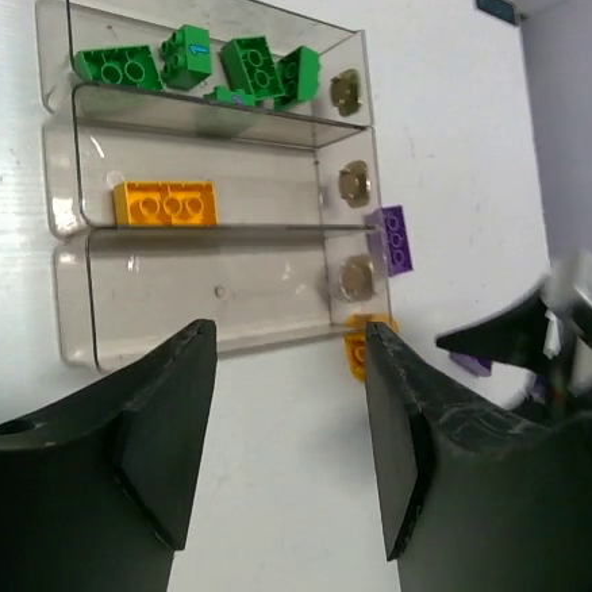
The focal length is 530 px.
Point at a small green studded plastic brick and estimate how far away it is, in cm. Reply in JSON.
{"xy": [300, 65], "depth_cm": 41.8}
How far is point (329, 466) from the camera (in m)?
0.45
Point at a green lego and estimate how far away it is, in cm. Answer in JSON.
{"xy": [187, 52], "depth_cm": 35.3}
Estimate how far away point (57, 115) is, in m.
0.33
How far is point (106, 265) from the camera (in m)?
0.34
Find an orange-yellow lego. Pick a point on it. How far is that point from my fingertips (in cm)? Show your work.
Where the fingertips would meet: pixel (288, 332), depth ≈ 14.9 cm
Orange-yellow lego: pixel (142, 203), depth ≈ 34.1 cm
Ahead = object depth - fingertip depth = 34.1 - 14.9 = 19.2 cm
Right of the fingertips ≈ -10.1 cm
Down from the fingertips ≈ -6.1 cm
Distance = sqrt(ahead^2 + right^2 + down^2) = sqrt(19.2^2 + (-10.1)^2 + (-6.1)^2) = 22.5 cm
